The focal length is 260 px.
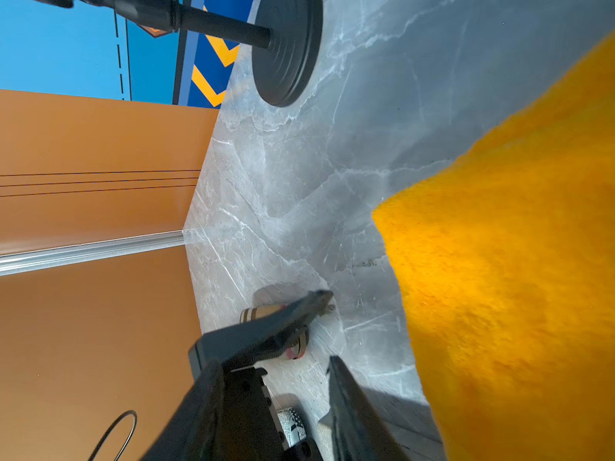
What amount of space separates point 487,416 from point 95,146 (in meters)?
0.625

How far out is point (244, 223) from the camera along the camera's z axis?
0.424 metres

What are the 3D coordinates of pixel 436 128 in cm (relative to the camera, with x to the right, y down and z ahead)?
(7.6, -5.8, 16.6)

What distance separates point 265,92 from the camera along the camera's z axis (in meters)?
0.287

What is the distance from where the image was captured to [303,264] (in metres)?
0.300

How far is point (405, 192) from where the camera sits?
0.478 feet

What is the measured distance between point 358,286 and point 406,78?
151 mm

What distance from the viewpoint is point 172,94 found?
1.354 feet

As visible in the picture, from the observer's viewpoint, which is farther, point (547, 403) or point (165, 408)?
point (165, 408)

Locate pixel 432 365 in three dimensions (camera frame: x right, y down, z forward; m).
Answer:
(0.063, 0.065, 0.144)

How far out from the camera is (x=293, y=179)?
29.4 cm

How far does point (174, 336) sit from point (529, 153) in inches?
37.98

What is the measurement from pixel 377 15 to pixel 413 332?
196mm

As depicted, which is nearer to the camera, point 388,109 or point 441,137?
point 441,137

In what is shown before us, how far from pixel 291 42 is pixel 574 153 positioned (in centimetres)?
22.7

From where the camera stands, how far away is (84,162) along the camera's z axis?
0.471 metres

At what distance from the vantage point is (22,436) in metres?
0.589

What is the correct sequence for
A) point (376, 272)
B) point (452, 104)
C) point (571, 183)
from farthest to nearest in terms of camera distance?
point (376, 272) > point (452, 104) > point (571, 183)

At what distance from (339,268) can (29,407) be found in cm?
94.5

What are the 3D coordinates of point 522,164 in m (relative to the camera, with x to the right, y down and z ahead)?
(0.075, -0.022, 0.102)

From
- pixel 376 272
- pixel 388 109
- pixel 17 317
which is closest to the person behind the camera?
pixel 388 109

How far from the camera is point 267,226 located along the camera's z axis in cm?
35.9

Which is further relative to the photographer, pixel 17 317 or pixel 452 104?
pixel 17 317
